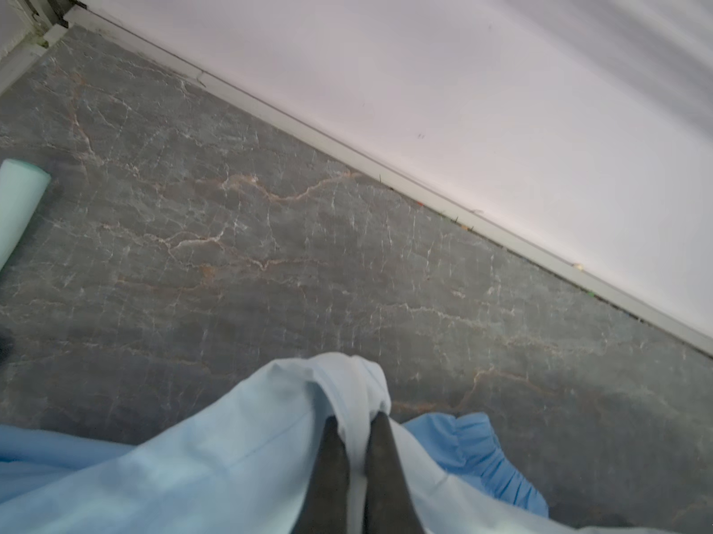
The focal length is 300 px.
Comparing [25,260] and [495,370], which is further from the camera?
[495,370]

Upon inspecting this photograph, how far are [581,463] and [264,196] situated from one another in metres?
0.401

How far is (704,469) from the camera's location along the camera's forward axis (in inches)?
13.59

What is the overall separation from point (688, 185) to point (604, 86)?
12.3 centimetres

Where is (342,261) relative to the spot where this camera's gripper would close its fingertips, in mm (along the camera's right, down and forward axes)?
(-11, -55, 200)

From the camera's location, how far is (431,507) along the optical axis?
20.4cm

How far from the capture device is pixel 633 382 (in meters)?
0.351

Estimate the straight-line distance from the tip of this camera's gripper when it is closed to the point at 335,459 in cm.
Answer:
2.2

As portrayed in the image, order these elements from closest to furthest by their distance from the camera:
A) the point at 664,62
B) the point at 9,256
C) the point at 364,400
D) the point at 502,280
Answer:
the point at 364,400
the point at 664,62
the point at 9,256
the point at 502,280

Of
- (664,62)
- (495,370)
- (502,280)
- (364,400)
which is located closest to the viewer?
(364,400)

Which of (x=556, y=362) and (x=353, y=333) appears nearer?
(x=353, y=333)

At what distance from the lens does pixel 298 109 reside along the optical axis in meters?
0.324

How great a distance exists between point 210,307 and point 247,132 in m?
0.169

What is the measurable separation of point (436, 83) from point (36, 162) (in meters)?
0.343

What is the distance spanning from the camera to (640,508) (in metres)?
0.312

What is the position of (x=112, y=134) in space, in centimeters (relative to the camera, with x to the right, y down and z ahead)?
(-22.4, -11.3, 26.7)

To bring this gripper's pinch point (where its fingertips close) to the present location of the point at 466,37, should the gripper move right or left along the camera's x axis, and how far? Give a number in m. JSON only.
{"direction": "right", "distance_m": 0.082}

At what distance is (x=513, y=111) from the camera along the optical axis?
25.2 cm

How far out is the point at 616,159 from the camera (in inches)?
10.15

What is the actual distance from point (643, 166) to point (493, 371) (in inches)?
8.29

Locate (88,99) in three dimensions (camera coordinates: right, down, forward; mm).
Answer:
(-249, -145, 269)

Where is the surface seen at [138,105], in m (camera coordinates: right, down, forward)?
(-0.210, -0.145, 0.281)

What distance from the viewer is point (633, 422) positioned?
1.104 ft

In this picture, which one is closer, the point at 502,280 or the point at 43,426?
the point at 43,426

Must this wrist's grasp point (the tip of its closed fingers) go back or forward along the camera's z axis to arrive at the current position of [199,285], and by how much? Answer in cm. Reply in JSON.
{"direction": "forward", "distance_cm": 16.0}

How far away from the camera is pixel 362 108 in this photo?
0.299m

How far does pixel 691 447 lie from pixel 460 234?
343 mm
